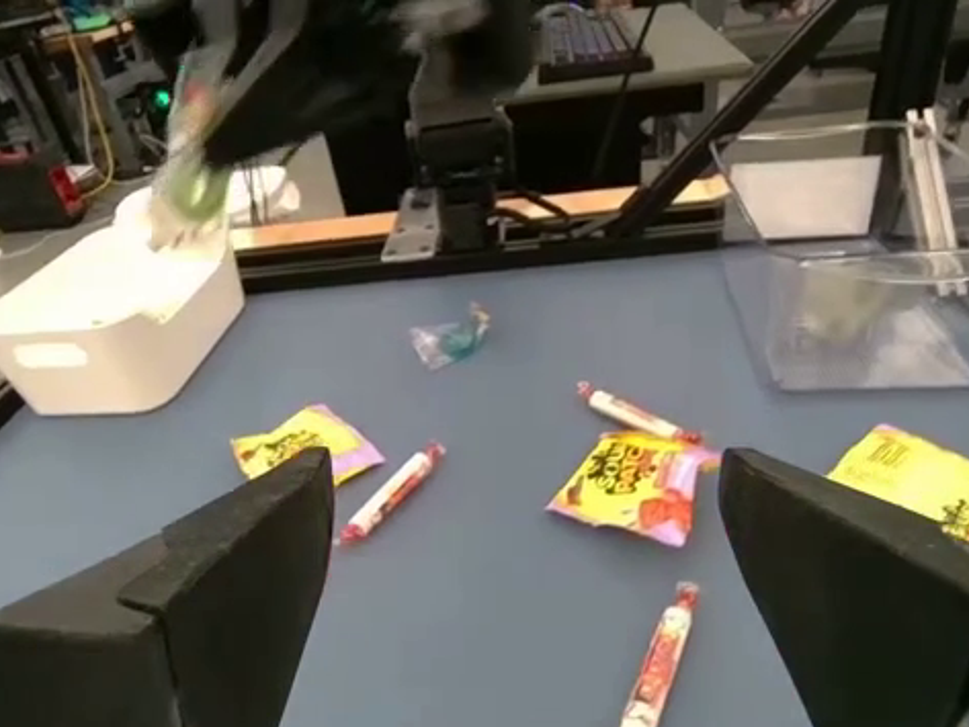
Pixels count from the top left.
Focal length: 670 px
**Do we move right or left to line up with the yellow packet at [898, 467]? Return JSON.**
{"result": "right"}

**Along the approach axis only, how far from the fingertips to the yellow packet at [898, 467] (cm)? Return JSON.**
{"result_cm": 20.5}

